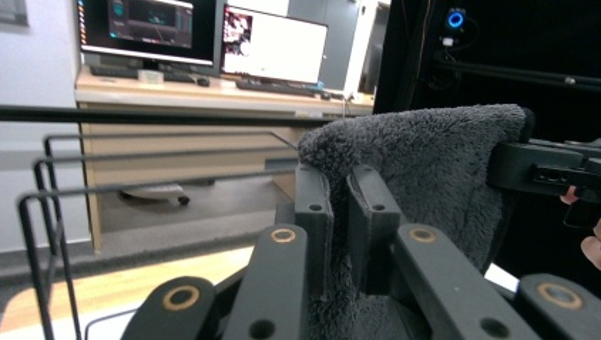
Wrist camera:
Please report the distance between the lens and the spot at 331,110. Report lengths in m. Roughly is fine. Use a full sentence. The z-distance from the camera to the spot at 331,110 is 1.73 metres.
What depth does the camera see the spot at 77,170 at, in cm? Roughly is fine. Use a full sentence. Along the camera's viewing axis, the spot at 77,170 is 118 centimetres out.
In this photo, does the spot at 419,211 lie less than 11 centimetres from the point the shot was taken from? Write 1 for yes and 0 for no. 0
